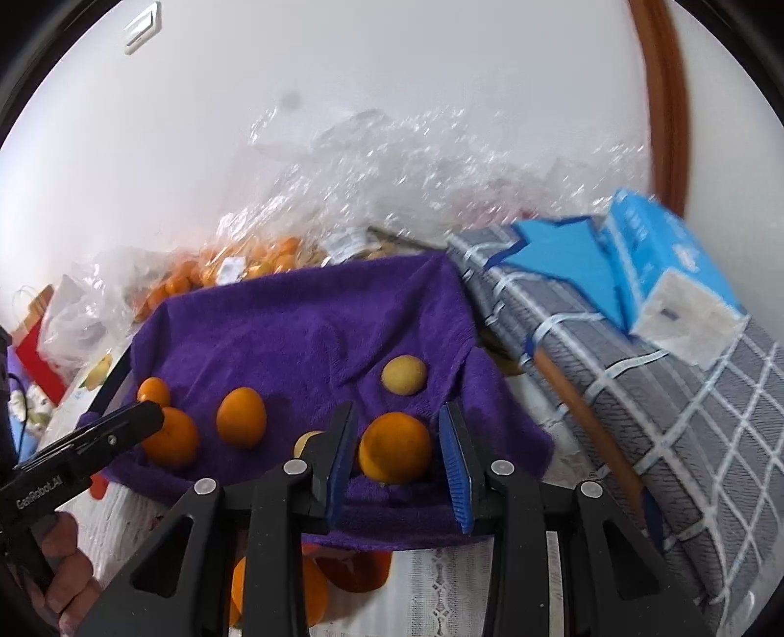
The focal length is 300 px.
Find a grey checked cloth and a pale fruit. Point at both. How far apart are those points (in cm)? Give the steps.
Grey checked cloth: at (637, 392), depth ≈ 10.3 cm
Pale fruit: at (404, 375), depth ≈ 17.2 cm
Difference in the image plane ≈ 10.5 cm
Depth difference = 17.2 - 10.3 = 6.9 cm
Distance = sqrt(difference in the image plane^2 + depth difference^2) = sqrt(10.5^2 + 6.9^2) = 12.6 cm
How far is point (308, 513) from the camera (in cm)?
6.3
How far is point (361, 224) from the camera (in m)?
0.313
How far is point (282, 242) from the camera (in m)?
0.338
